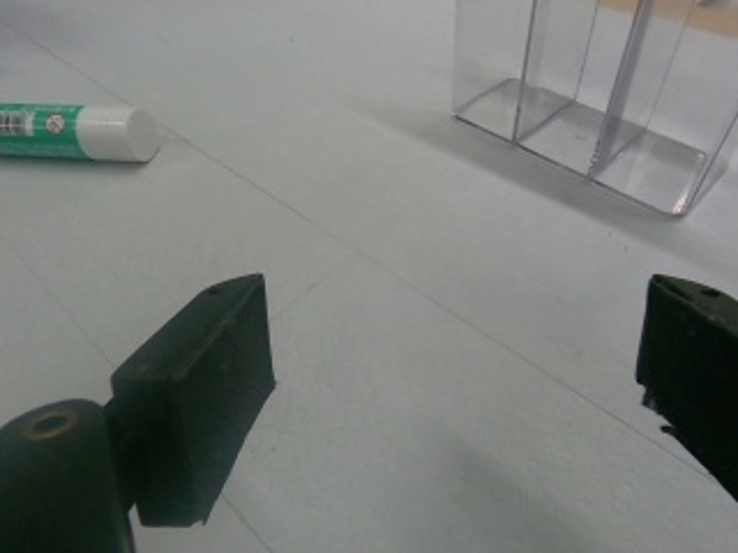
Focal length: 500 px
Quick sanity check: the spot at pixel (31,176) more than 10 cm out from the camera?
yes

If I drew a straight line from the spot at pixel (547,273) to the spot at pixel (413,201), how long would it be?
6.8 cm

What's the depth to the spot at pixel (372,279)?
19.5 cm

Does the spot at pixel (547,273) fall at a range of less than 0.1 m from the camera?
no

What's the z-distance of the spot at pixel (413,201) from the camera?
22.4 cm

